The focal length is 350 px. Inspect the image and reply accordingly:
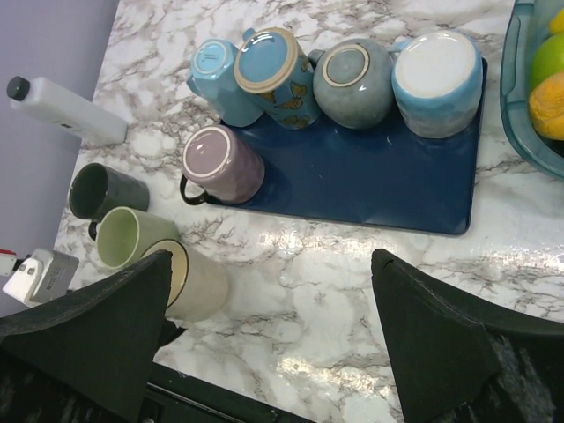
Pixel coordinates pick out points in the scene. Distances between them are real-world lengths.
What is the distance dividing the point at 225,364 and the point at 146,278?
39.2cm

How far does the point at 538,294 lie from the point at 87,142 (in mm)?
787

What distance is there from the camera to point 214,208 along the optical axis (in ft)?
1.740

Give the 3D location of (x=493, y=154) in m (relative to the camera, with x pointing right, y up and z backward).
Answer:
(0.233, 0.065, -0.381)

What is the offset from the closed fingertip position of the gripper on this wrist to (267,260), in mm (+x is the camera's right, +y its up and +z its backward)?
(-17, -44, -324)

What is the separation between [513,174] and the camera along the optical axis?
36.9 centimetres

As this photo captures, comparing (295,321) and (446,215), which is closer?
(446,215)

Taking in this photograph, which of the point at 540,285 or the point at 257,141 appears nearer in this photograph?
the point at 540,285

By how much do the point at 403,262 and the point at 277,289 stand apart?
1.148ft

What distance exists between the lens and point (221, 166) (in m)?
0.427

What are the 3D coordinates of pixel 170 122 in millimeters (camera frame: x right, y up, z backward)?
(-203, 163, -613)

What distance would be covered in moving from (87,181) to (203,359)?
33.3 cm

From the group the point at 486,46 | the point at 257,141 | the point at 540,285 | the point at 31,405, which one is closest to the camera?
the point at 31,405

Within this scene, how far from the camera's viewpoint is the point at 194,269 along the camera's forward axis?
15.65 inches

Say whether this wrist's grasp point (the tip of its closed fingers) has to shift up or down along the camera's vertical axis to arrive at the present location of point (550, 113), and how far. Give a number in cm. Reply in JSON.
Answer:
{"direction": "up", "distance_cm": 10.5}

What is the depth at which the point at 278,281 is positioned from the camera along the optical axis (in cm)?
45.9

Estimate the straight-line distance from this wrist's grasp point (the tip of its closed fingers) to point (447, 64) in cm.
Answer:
29.3

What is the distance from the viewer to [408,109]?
36.6 centimetres

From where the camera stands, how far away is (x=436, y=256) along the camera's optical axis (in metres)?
0.384

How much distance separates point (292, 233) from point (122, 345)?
1.209 feet

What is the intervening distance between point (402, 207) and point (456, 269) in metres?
0.090

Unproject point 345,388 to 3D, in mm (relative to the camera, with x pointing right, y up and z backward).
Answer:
(70, -201, -396)

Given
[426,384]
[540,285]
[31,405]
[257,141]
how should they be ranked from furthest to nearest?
1. [257,141]
2. [540,285]
3. [426,384]
4. [31,405]

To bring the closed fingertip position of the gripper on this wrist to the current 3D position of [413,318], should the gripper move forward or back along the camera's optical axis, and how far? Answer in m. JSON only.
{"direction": "back", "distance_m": 0.049}

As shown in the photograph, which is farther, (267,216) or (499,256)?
(267,216)

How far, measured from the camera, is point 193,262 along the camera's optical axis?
1.310 feet

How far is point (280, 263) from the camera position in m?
0.464
